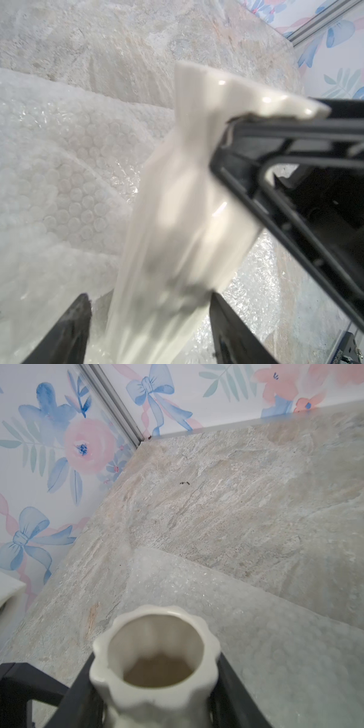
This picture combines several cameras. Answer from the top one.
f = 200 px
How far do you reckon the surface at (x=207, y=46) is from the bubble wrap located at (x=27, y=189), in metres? 0.342 metres
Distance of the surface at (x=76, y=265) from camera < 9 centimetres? no
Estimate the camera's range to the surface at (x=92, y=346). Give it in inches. 5.9 inches
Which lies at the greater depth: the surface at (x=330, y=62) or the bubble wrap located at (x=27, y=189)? the surface at (x=330, y=62)
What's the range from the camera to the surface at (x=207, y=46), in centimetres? 35.2 centimetres
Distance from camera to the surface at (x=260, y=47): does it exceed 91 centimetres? no
